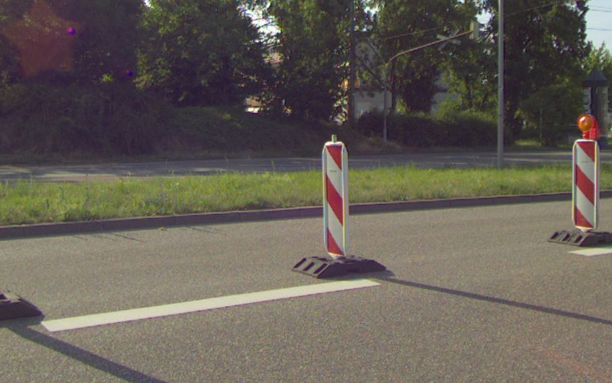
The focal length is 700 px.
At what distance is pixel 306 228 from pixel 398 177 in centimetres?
483

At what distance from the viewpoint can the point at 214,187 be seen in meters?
10.7

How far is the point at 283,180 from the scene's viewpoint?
38.7 feet

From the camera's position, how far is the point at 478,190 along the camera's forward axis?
12542 mm

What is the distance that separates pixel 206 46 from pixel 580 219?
88.4ft

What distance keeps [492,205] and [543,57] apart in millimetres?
48136

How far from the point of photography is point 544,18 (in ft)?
180

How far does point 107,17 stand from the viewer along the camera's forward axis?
31.7 m

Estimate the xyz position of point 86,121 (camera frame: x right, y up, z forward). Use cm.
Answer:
(-917, 275, 2800)

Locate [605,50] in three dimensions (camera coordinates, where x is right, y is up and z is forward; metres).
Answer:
(32.27, 15.06, 81.42)

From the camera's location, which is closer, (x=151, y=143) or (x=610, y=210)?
(x=610, y=210)

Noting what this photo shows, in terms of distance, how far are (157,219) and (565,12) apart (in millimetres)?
52374

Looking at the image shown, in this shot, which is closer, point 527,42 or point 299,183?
point 299,183

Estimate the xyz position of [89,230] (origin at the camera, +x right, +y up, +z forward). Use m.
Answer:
(-2.54, -0.45, 7.98)

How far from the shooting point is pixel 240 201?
32.8ft

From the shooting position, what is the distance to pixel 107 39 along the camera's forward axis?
1192 inches

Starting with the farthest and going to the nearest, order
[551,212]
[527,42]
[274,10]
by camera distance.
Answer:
[527,42]
[274,10]
[551,212]

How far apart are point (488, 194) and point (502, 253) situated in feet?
17.0

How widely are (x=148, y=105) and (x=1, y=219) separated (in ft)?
73.1

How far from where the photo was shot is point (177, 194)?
32.0 feet

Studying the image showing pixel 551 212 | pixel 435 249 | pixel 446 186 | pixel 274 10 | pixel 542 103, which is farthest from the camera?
pixel 542 103

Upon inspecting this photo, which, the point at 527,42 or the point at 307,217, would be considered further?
the point at 527,42

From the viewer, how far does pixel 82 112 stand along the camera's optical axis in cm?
2846
